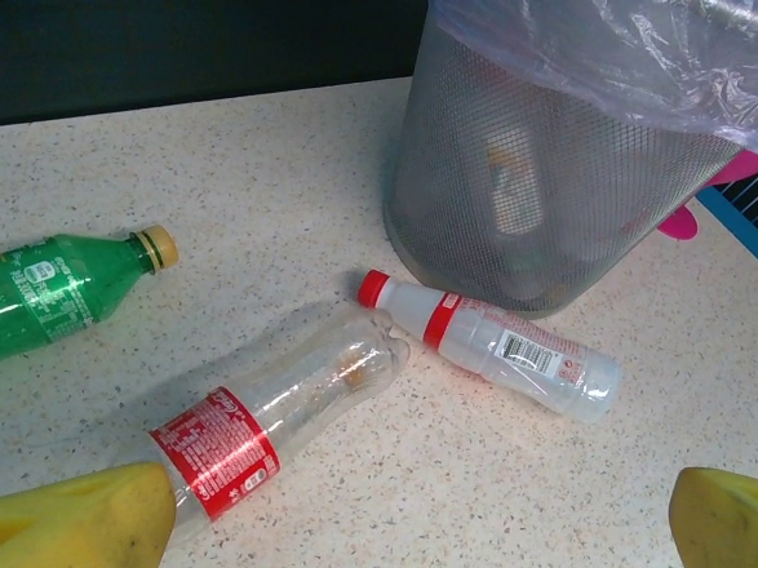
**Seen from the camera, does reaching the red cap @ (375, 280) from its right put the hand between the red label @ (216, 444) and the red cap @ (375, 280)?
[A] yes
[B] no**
B

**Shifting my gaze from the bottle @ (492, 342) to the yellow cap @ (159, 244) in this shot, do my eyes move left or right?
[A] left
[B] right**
A

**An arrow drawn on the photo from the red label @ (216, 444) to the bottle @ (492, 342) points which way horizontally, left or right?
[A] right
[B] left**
A

